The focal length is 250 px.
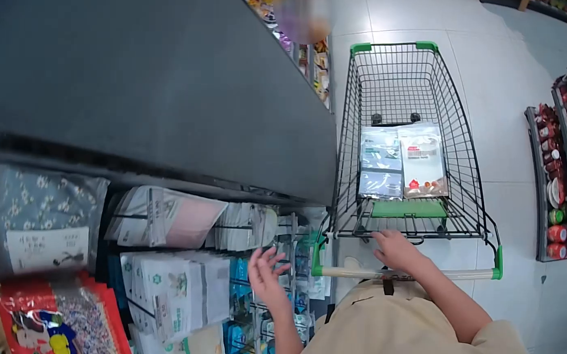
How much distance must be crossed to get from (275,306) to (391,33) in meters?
2.11

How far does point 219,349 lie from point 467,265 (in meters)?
1.49

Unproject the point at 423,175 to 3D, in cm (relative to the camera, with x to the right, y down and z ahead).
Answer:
(60.4, -1.8, 96.1)

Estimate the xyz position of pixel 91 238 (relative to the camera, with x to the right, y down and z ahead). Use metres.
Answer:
(-0.353, 0.098, 0.345)

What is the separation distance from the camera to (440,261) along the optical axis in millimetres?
1331

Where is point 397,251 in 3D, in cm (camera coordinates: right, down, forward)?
(24.4, 15.6, 47.8)

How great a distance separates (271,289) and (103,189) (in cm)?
37.6

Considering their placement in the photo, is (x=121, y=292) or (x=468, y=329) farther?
(x=121, y=292)

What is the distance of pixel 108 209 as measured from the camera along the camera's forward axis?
571 millimetres

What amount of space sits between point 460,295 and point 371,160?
77.2 cm

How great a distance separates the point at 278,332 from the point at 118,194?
0.53m

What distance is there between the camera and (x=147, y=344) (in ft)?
1.45

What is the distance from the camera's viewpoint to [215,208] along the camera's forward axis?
2.371 feet

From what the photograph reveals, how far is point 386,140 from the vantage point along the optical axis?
3.461 feet

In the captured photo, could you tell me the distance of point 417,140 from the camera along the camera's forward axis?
99.7 centimetres

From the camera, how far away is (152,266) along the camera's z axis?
45.5cm

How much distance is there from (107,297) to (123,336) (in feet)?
0.23

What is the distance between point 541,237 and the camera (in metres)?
0.88

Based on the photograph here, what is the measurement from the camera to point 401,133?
1.03 meters
